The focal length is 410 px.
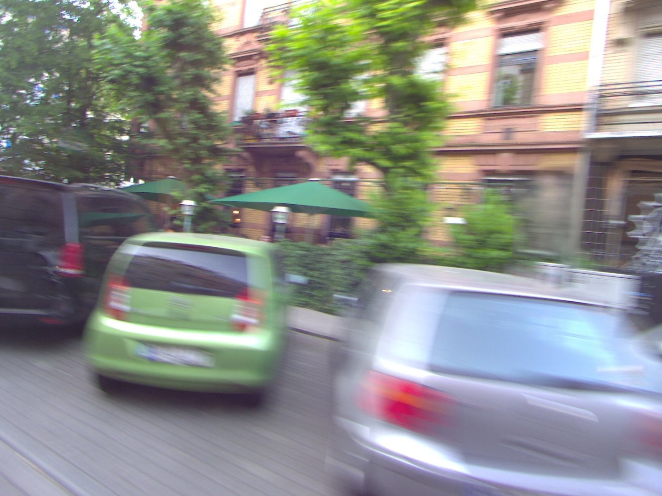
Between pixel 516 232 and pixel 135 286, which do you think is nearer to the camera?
pixel 135 286

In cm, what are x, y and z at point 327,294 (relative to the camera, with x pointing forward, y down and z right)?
(865, 95, -9)

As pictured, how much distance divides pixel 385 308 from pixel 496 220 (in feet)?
16.2

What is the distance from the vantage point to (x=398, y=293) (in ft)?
8.35

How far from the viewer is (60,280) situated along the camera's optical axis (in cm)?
441

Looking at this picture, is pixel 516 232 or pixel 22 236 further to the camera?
pixel 516 232

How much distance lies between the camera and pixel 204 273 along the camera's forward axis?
352cm

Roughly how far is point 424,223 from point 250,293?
20.1ft

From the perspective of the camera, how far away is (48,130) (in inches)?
462

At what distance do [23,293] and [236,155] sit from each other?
903cm

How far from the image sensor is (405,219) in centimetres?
811

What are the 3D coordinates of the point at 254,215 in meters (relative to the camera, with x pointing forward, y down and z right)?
(15.03, -1.14, -2.85)

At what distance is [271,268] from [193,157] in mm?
8707

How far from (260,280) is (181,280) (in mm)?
664

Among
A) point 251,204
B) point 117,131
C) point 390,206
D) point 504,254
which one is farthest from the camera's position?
point 117,131

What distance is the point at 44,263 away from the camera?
169 inches

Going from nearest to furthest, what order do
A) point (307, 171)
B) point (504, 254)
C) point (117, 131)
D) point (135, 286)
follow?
1. point (135, 286)
2. point (504, 254)
3. point (307, 171)
4. point (117, 131)

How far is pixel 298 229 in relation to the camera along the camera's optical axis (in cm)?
1405

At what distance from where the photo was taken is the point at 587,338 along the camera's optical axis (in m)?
2.26

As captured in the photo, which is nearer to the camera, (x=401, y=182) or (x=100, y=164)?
(x=401, y=182)

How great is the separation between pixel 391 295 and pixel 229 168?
46.5ft

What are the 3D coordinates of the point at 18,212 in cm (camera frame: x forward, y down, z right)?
(436, -37, -343)

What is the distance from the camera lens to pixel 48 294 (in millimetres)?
4347
